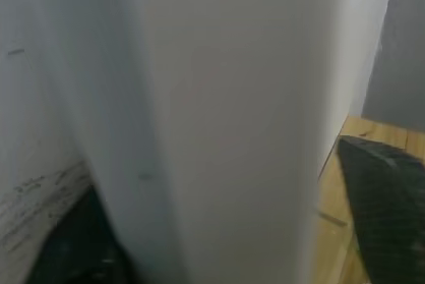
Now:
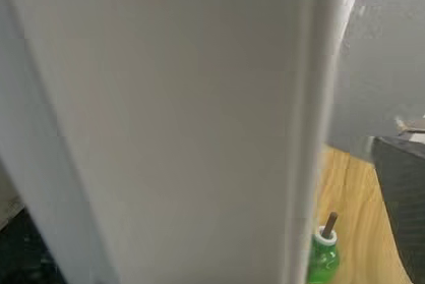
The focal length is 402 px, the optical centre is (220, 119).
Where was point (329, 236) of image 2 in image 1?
hidden
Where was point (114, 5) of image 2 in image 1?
out of view
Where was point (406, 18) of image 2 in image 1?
out of view
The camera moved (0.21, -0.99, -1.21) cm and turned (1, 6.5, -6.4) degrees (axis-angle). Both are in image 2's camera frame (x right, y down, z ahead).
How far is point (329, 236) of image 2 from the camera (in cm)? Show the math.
Match in image 1: hidden, so can't triangulate
Depth by eye ≈ 34.3 cm
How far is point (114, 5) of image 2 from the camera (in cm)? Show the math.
Match in image 1: out of view, so can't triangulate
Depth by eye ≈ 4.4 cm
